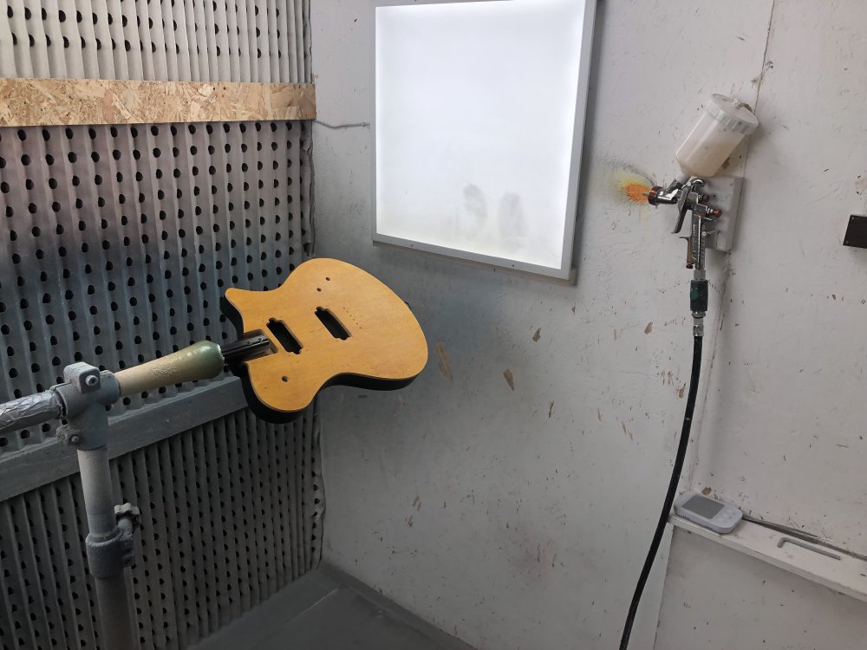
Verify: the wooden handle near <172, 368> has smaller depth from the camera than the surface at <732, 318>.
yes

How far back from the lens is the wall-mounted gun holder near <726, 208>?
about 5.2 ft

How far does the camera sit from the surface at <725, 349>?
about 5.5 ft

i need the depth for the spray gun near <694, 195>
about 5.2 ft

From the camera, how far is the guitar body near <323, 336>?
about 5.5 ft

